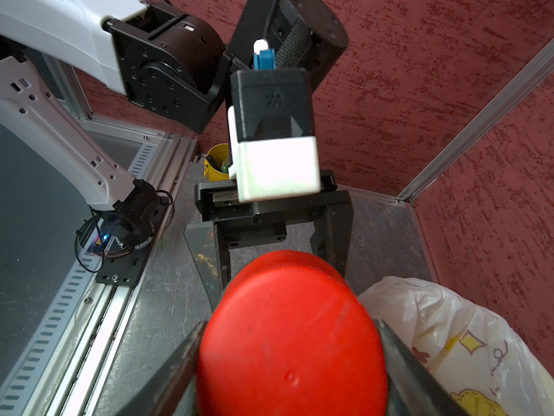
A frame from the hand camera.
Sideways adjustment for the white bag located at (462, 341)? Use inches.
right: 7.8
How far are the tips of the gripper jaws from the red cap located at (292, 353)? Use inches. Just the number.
1.0
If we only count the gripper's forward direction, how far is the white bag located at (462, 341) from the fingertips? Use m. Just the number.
0.110
